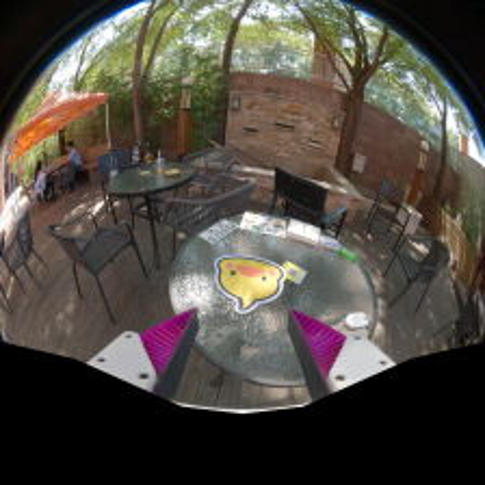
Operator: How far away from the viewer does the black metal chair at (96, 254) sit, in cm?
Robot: Maybe 100.0 centimeters.
